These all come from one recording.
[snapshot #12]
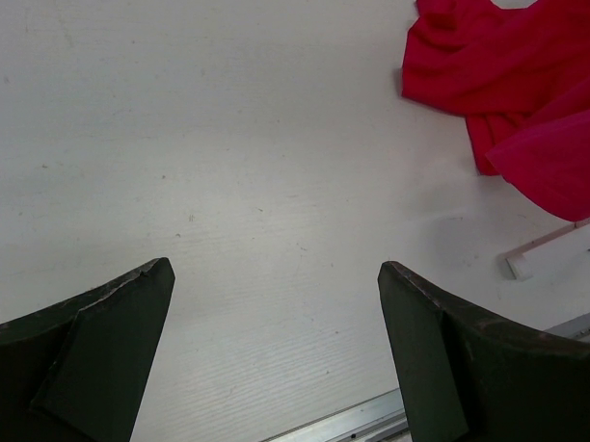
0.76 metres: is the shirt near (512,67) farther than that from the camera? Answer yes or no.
no
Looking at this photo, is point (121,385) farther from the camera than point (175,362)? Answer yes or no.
no
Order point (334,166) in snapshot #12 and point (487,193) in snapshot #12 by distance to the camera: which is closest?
point (334,166) in snapshot #12
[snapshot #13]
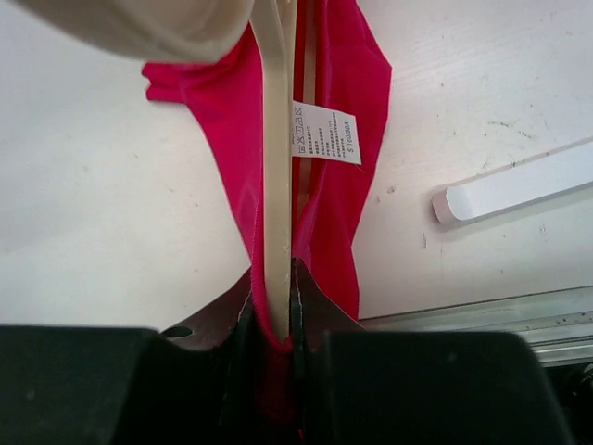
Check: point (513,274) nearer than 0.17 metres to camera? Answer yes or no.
no
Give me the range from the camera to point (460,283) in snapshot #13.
0.304 metres
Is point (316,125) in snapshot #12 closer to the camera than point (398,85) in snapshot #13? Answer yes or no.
no
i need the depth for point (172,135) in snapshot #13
0.377 metres
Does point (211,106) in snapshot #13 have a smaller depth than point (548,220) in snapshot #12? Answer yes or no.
yes
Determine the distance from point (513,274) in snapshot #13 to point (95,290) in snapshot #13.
0.411 metres
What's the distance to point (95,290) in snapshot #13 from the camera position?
0.395 metres
